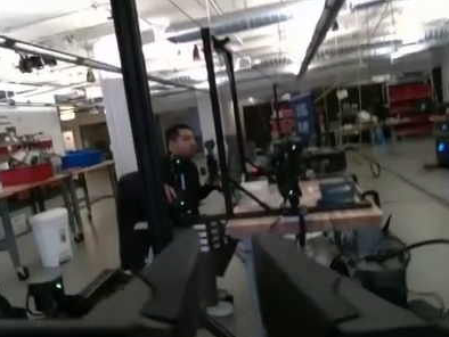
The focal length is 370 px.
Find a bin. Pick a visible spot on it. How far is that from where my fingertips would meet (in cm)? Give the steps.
Where the fingertips would meet: at (231, 246), depth ≈ 10.9 cm
Bin: at (49, 223), depth ≈ 421.7 cm
Forward = object depth - fingertip depth = 421.7 - 10.9 = 410.8 cm
Right of the fingertips ≈ -167.4 cm
Down from the fingertips ≈ 44.6 cm
Total distance = √(forward² + right² + down²) = √(410.8² + (-167.4)² + 44.6²) = 445.8 cm
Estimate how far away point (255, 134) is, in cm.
537.6
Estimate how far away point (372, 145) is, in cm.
583.1
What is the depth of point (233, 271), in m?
3.156
